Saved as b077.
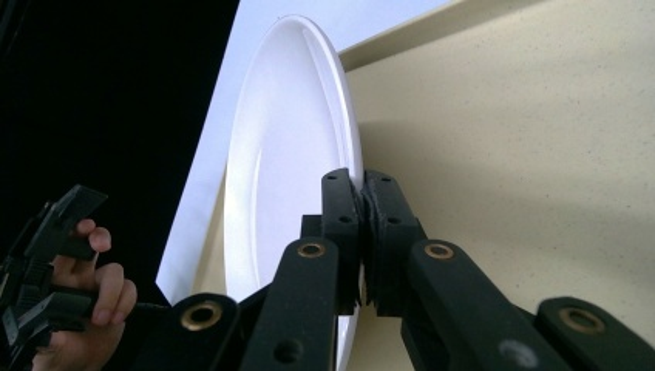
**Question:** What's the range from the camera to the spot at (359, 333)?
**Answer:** It's 16.7 cm away.

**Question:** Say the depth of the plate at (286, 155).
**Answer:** It's 21.3 cm away.

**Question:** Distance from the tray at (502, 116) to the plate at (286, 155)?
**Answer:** That's roughly 12.5 cm.

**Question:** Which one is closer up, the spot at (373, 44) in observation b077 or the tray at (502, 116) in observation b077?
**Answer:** The tray at (502, 116) in observation b077, by the look of it.

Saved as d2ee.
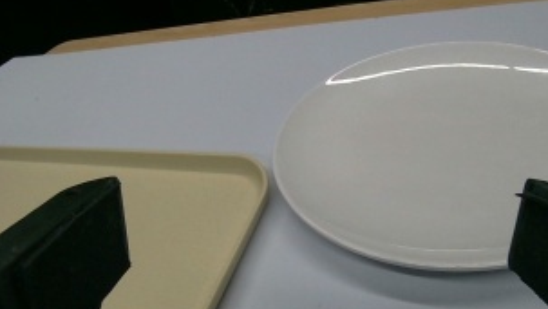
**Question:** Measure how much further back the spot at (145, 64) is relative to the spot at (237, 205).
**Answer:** Around 23.6 cm, I think.

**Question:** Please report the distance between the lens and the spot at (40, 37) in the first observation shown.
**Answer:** It's roughly 83.8 cm from the lens.

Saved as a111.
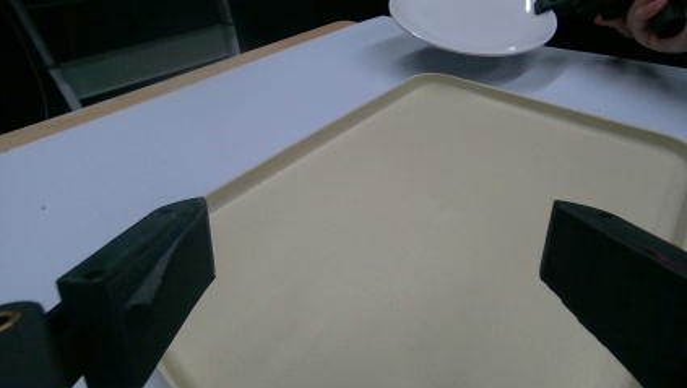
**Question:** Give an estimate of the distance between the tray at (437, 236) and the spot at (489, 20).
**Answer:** Best guess: 34.9 cm.

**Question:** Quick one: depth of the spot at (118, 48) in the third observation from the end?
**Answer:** Depth: 91.0 cm.

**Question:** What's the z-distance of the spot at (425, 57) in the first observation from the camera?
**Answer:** Maybe 17.7 cm.

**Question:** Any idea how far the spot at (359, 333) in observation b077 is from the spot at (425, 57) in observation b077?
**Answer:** I get 14.6 cm.

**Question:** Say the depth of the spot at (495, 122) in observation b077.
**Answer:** I'd estimate 13.7 cm.

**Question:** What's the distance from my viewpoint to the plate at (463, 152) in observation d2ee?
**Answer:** The depth is 23.0 cm.

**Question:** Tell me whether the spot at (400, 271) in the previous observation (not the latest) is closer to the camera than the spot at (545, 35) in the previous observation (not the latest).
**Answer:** yes

